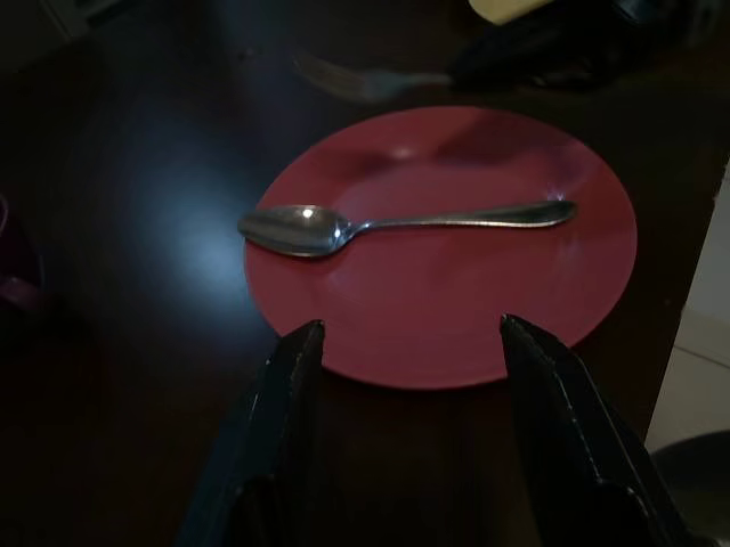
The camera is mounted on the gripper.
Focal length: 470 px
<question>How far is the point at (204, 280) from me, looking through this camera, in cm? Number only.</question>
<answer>27.9</answer>
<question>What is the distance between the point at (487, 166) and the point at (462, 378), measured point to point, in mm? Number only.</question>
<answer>150</answer>
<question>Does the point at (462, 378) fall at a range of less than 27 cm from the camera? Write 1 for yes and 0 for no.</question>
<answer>1</answer>
